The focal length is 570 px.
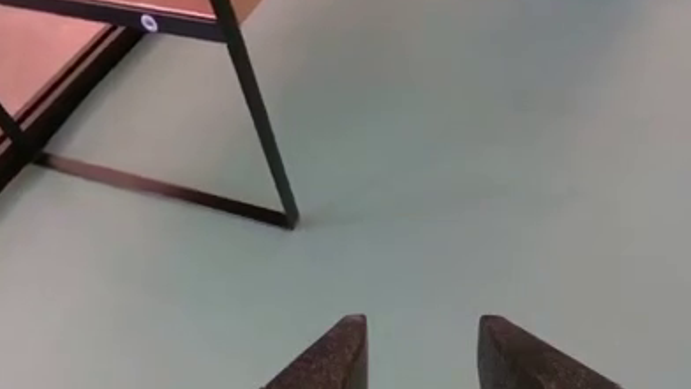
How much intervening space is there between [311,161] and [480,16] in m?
0.197

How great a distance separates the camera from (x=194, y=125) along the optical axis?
1.363 ft

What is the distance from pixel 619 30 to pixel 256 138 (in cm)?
28.6

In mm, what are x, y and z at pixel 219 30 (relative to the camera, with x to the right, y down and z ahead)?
(-50, -65, 235)

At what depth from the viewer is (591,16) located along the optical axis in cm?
45.0

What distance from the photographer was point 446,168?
0.364 m

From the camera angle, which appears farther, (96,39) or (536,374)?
(96,39)

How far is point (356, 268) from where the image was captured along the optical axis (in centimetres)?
32.1

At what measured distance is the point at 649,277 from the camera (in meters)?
0.297

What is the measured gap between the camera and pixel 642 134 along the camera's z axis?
36.5 cm

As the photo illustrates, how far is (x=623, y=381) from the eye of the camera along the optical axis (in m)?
0.262

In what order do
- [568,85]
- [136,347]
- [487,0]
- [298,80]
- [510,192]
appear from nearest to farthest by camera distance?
[136,347] < [510,192] < [568,85] < [298,80] < [487,0]

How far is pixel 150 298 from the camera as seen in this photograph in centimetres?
32.4

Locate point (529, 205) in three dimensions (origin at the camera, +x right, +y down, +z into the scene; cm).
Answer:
(11.0, 0.7, 33.8)

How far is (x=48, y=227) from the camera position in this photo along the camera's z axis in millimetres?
368

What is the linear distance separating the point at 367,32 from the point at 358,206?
18.0cm

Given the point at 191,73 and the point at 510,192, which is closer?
the point at 510,192

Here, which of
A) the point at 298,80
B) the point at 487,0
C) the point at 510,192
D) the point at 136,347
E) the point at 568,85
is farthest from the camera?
the point at 487,0

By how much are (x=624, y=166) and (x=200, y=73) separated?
31.3 centimetres

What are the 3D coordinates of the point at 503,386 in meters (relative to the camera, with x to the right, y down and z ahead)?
(0.024, 0.030, 0.085)

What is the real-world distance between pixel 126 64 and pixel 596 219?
37.1 centimetres

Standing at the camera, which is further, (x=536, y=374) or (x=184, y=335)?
(x=184, y=335)

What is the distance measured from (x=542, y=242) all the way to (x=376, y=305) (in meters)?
0.102
